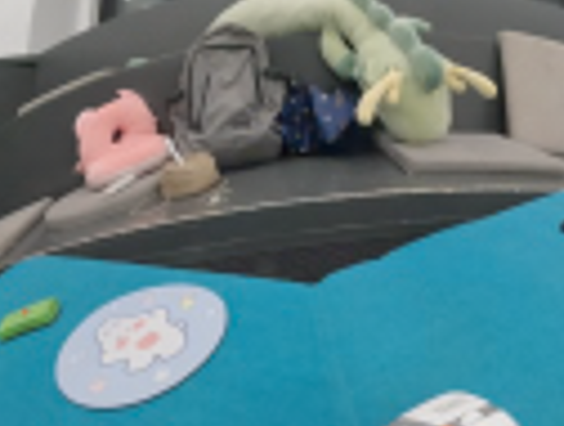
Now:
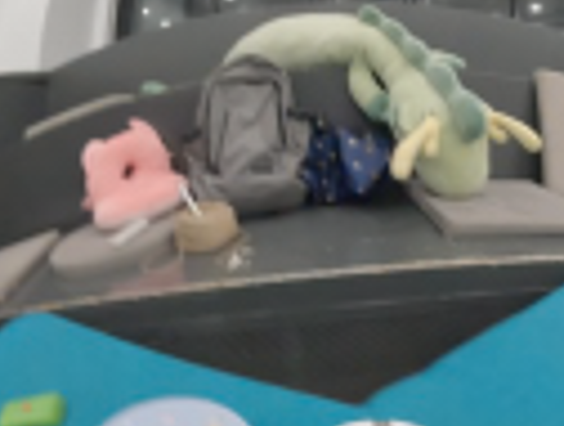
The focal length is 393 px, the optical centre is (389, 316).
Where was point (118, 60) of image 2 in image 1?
[104, 40]
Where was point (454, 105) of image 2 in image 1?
[414, 58]
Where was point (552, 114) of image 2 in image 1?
[515, 70]
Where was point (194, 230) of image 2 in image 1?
[178, 177]
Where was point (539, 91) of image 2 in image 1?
[502, 50]
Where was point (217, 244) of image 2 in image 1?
[199, 188]
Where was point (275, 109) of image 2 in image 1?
[252, 72]
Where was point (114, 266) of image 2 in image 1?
[104, 214]
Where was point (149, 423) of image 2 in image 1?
[133, 305]
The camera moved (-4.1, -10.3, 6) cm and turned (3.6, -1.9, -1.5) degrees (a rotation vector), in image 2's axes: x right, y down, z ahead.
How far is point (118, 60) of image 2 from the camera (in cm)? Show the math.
Match in image 1: (104, 40)
Lens distortion: too large to triangulate
Depth ≈ 113.5 cm
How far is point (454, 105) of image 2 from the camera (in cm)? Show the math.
Match in image 1: (414, 58)
Lens distortion: too large to triangulate
Depth ≈ 79.8 cm
